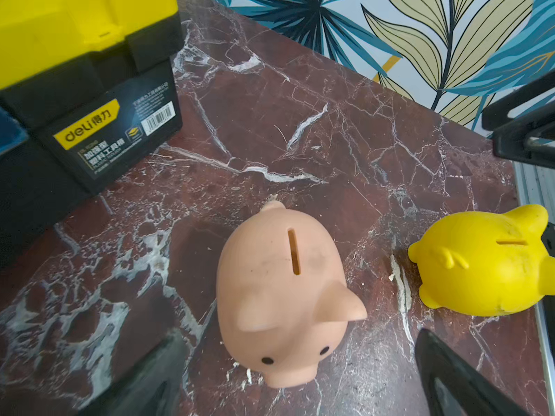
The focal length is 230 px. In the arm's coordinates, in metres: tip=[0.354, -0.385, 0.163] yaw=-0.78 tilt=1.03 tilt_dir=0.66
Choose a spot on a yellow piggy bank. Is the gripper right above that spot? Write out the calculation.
Yellow piggy bank: pixel (488, 269)
Spot straight below the gripper: (280, 345)
Gap right in the picture: about 0.184 m
Gap up in the picture: about 0.057 m
Picture right, in the arm's axes = (cos(yaw), sin(yaw)) = (cos(-0.78), sin(-0.78)) = (0.711, -0.703)
Picture up, in the arm's axes = (-sin(yaw), cos(yaw)) = (0.703, 0.711)
Move = gap right * picture right + gap up * picture up = 0.184 * (0.711, -0.703) + 0.057 * (0.703, 0.711) = (0.171, -0.089) m
New position = tip + move = (0.354, -0.385) + (0.171, -0.089) = (0.525, -0.474) m
Distance to move = sqrt(0.171^2 + (-0.089)^2) = 0.193 m
Lined up (within 0.02 m)? 0.193 >= 0.02, so no
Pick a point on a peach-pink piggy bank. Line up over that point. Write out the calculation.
Peach-pink piggy bank: pixel (287, 304)
Spot straight below the gripper: (280, 345)
Gap right in the picture: about 0.002 m
Gap up in the picture: about 0.020 m
Picture right, in the arm's axes = (cos(yaw), sin(yaw)) = (cos(-0.78), sin(-0.78)) = (0.711, -0.703)
Picture up, in the arm's axes = (-sin(yaw), cos(yaw)) = (0.703, 0.711)
Move = gap right * picture right + gap up * picture up = 0.002 * (0.711, -0.703) + 0.020 * (0.703, 0.711) = (0.015, 0.013) m
New position = tip + move = (0.354, -0.385) + (0.015, 0.013) = (0.369, -0.372) m
Distance to move = sqrt(0.015^2 + 0.013^2) = 0.01985 m
Lined up before the move (within 0.02 m)? 0.01985 < 0.02, so yes
